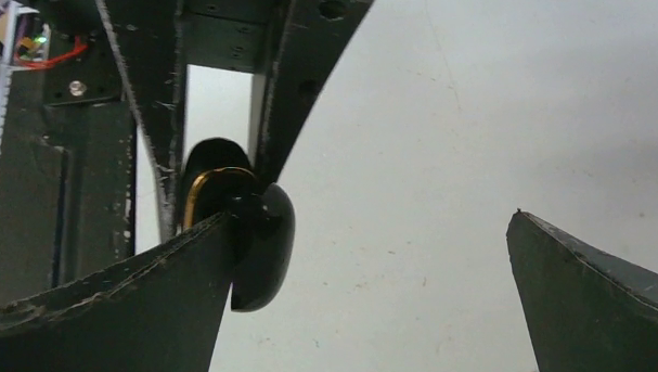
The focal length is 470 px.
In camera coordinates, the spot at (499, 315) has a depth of 38 centimeters.
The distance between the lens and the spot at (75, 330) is 7 centimeters.
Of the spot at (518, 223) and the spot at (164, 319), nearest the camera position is the spot at (164, 319).
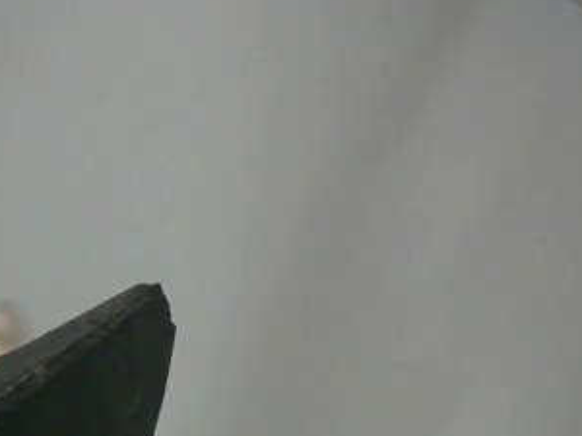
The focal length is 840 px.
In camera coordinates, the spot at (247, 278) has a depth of 45 centimeters.
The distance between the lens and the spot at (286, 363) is 44 centimeters.
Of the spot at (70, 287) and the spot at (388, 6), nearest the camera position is the spot at (70, 287).
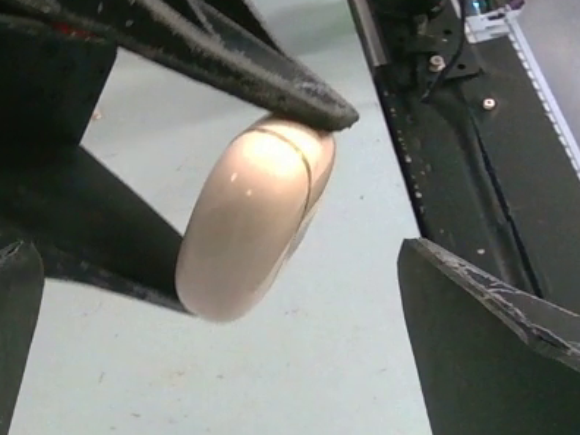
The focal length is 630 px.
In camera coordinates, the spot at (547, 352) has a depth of 9 centimeters.
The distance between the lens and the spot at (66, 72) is 17 centimeters.
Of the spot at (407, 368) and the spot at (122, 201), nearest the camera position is the spot at (122, 201).
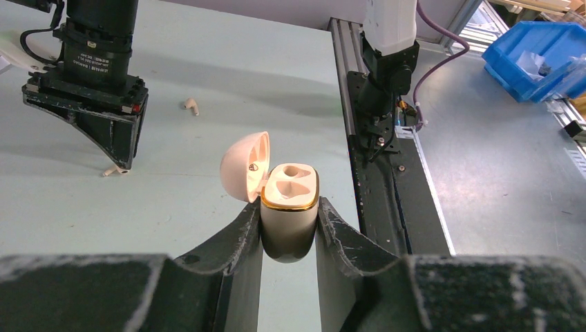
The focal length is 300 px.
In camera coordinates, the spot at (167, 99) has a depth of 47 centimeters.
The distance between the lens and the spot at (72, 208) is 34 centimeters.
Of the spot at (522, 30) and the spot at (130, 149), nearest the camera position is the spot at (130, 149).
